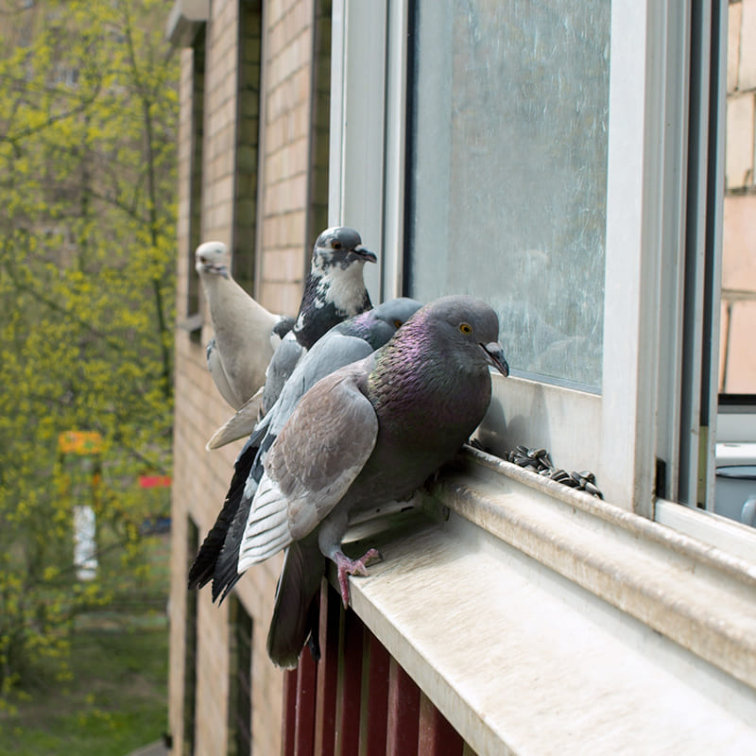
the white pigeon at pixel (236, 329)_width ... 0.3 feet
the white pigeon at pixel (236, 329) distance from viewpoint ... 5.5 feet
